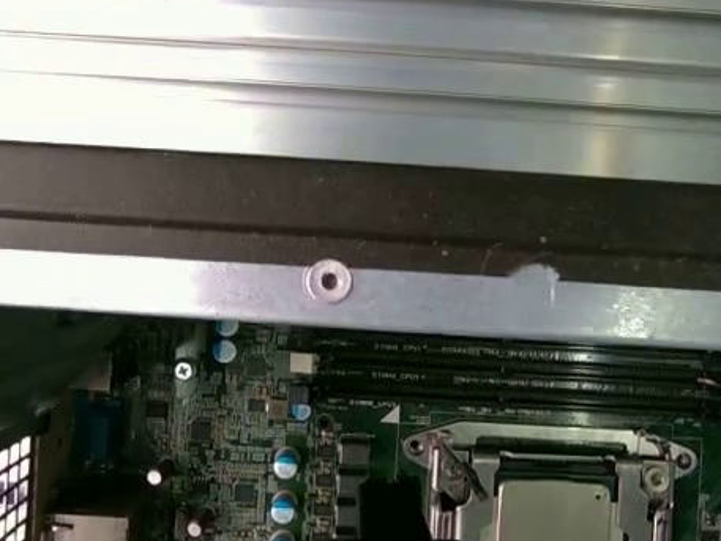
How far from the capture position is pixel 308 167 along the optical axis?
0.068 metres

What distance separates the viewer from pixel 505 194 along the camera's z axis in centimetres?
6.9

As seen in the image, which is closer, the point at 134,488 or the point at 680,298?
the point at 680,298

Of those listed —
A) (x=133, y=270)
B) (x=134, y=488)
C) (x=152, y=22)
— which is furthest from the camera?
(x=152, y=22)

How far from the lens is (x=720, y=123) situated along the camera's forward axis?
24.6cm

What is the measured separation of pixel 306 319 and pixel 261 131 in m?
0.183

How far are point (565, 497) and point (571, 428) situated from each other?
2.3 cm

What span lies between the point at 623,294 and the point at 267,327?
0.526 ft

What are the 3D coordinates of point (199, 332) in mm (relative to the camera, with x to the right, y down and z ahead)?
(-56, 21, 217)

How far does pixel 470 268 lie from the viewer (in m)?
0.070

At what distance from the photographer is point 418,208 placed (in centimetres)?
6.9

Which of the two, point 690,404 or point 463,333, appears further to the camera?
point 690,404

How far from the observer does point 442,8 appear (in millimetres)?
240

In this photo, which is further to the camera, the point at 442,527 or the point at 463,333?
the point at 442,527

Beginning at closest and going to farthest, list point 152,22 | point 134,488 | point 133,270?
point 133,270
point 134,488
point 152,22

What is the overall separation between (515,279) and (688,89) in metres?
0.218

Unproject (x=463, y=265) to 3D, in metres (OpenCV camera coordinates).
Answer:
(0.011, -0.001, 0.070)

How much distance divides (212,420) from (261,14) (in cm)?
15.4

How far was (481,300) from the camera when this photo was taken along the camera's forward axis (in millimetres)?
70

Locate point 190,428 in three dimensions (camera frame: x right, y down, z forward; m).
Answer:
(-0.059, 0.055, 0.217)

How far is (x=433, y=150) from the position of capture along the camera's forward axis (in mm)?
244

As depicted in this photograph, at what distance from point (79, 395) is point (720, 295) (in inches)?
7.55

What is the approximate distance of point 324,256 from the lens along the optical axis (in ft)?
0.228
